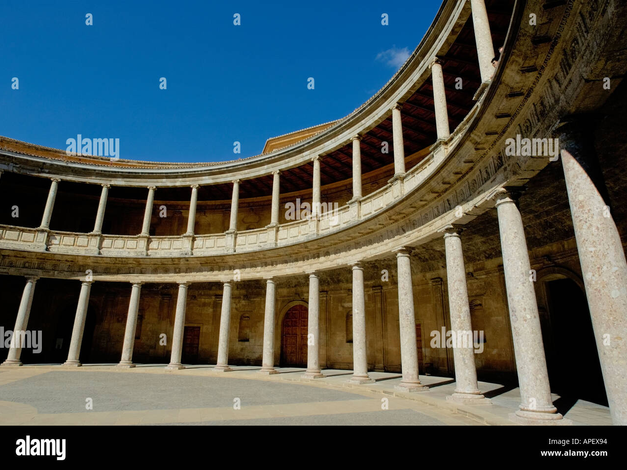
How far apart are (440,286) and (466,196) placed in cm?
790

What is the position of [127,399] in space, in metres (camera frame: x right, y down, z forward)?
(-4.70, 4.15, 9.07)

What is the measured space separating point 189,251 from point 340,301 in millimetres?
8855

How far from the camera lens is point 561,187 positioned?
937 centimetres

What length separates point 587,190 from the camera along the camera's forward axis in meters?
5.27

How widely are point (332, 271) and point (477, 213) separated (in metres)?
10.9

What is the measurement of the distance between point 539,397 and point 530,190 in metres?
5.45

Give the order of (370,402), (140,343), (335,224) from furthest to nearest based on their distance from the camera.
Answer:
(140,343), (335,224), (370,402)

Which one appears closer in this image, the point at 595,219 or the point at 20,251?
the point at 595,219

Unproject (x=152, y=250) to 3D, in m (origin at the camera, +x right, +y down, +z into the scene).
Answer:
(-9.18, 0.88, 20.43)

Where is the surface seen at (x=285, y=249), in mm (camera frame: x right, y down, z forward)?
(-1345, 690, 17039)

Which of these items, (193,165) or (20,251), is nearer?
(20,251)

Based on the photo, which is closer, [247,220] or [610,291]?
[610,291]

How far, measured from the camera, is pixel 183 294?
19.3 m

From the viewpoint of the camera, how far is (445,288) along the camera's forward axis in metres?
16.2

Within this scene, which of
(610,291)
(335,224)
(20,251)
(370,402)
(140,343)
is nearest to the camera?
(610,291)

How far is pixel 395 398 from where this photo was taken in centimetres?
1021

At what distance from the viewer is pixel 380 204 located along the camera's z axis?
539 inches

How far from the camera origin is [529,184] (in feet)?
30.2

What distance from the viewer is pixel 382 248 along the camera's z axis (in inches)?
519

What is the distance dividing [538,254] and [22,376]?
20.4 meters

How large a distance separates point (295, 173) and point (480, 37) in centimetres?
1228

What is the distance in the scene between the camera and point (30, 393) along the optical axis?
985cm
